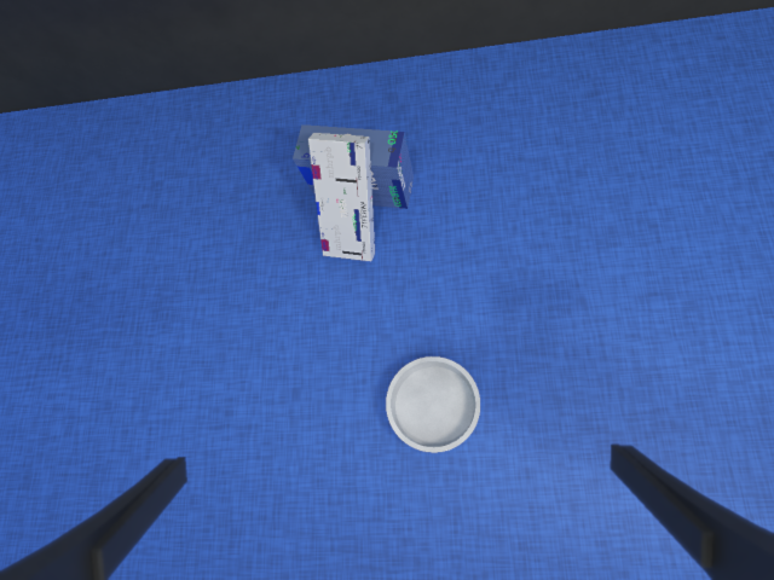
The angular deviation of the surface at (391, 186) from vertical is 0 degrees.
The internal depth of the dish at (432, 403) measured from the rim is 20 mm.
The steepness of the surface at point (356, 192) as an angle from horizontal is 57 degrees.
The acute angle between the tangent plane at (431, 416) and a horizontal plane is 0 degrees.
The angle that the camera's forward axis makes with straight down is 21 degrees.
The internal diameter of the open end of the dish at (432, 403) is 75 mm.
